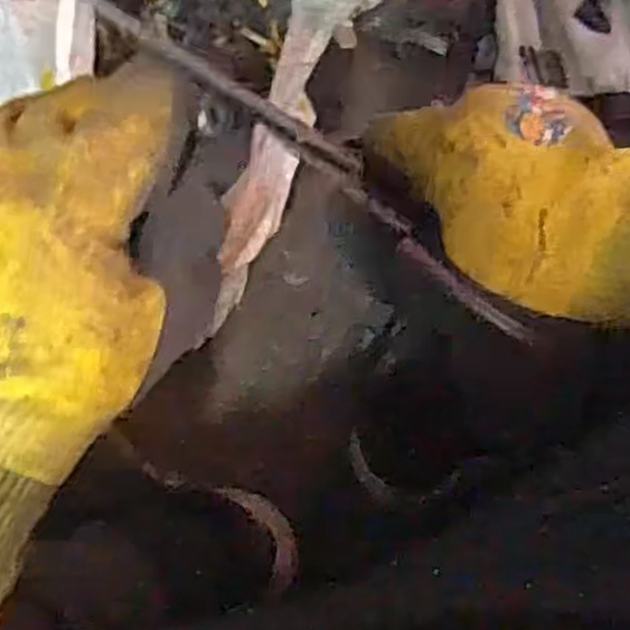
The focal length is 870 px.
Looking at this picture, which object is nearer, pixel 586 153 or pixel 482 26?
pixel 586 153

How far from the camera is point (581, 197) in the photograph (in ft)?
0.953

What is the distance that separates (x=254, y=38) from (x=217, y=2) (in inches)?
1.74

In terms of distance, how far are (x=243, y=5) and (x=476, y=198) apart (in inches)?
18.42

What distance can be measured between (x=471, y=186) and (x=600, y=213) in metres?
0.044

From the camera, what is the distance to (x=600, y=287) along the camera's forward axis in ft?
0.957

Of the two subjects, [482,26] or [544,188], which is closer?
[544,188]

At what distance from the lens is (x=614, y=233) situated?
0.289 metres

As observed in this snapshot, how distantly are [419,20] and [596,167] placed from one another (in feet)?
1.534

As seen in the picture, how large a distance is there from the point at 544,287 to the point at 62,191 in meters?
0.159

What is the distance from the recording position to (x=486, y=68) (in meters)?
0.717

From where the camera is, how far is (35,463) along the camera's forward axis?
0.258 m

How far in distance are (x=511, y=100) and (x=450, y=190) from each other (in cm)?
4.4

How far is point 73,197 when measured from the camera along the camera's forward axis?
232mm

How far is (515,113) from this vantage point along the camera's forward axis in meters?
0.304

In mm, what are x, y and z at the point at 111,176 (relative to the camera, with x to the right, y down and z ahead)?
(-55, -37, 238)

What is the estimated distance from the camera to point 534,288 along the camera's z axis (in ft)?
0.961

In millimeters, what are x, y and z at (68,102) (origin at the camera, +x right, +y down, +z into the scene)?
(-71, -61, 255)

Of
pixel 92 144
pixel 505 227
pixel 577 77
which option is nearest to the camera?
pixel 92 144

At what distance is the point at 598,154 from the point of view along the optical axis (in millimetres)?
296

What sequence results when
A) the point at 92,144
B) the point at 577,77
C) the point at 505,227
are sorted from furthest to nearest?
the point at 577,77 → the point at 505,227 → the point at 92,144

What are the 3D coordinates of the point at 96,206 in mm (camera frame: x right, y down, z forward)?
(-58, -29, 235)
